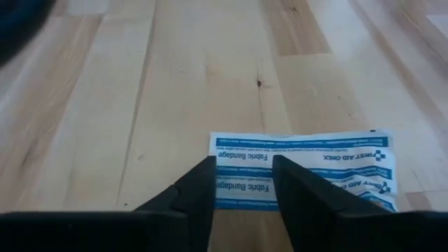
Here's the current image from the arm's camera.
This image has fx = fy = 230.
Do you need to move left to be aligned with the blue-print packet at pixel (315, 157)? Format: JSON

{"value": false}

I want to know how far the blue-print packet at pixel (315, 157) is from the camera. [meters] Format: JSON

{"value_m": 0.100}

